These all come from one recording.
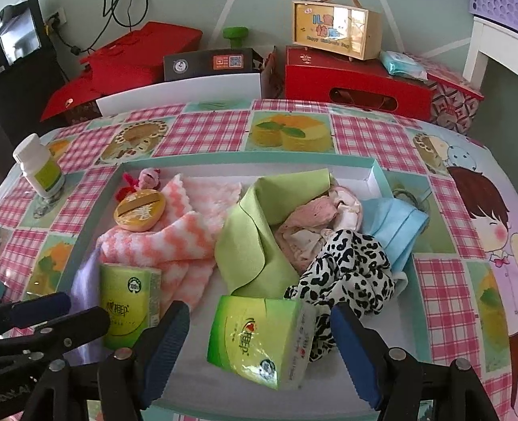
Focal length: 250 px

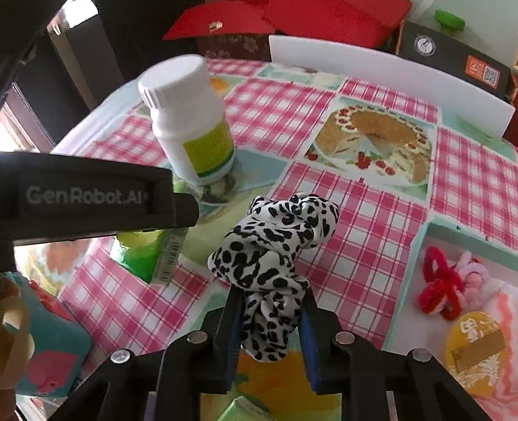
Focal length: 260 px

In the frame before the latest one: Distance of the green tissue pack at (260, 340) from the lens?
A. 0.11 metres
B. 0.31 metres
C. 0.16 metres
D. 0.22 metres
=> A
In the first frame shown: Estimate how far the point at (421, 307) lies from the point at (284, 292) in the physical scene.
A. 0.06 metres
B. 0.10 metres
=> B
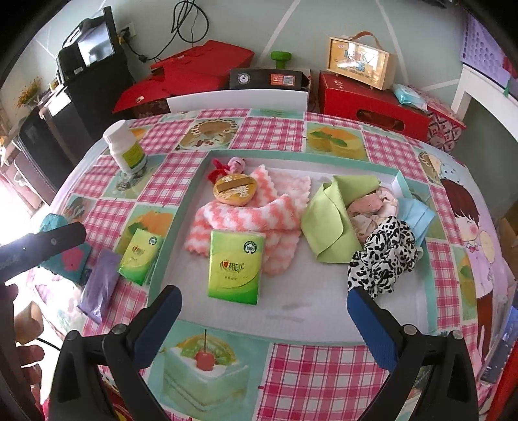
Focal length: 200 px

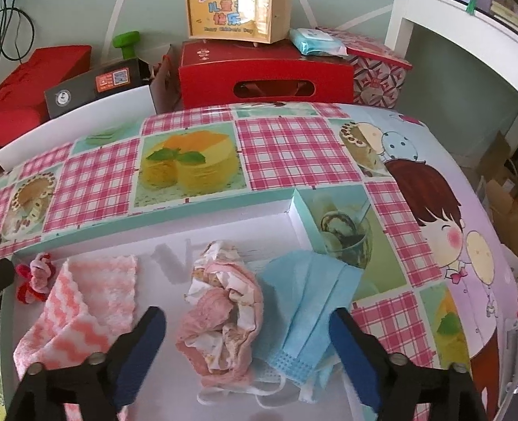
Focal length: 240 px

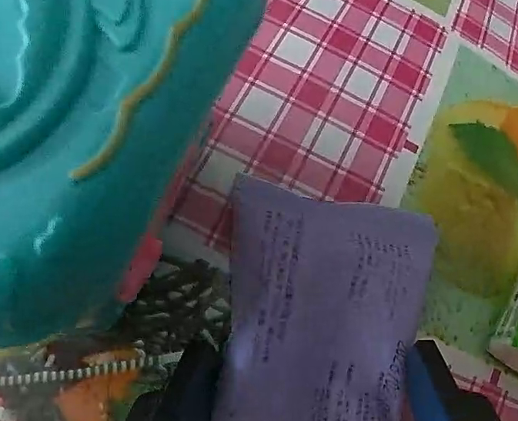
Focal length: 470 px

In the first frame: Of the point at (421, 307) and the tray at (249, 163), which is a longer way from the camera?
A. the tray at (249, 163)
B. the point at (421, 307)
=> A
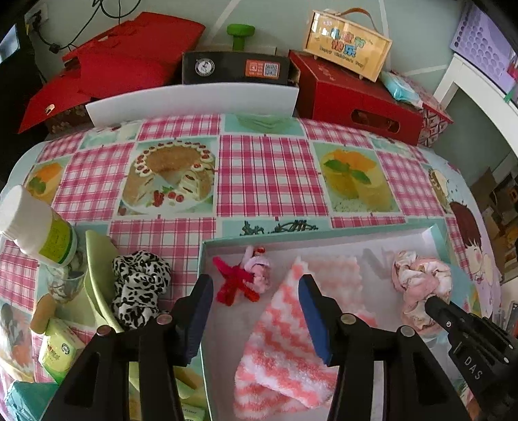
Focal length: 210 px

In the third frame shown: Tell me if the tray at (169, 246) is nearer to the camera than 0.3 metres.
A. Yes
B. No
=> A
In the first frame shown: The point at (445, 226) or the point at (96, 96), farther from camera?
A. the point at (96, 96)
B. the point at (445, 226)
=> A
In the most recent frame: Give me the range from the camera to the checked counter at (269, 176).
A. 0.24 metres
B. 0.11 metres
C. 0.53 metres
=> A
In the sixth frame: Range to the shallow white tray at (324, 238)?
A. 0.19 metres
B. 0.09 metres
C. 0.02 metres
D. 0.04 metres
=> A
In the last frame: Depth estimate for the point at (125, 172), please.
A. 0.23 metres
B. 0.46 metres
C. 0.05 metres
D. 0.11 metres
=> A
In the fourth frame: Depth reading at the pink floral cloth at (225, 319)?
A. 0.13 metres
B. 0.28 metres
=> A
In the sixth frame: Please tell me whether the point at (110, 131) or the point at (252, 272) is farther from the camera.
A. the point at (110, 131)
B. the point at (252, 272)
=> A
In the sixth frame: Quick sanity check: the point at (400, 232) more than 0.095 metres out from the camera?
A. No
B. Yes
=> B
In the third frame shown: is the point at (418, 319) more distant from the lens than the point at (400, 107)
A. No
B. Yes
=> A
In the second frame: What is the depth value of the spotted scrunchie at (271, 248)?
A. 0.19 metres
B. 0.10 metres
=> B
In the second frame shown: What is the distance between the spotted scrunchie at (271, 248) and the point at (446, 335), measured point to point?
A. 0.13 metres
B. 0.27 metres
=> A
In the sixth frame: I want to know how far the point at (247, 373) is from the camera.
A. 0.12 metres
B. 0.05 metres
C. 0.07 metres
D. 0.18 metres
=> A
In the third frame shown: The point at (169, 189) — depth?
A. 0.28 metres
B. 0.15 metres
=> A
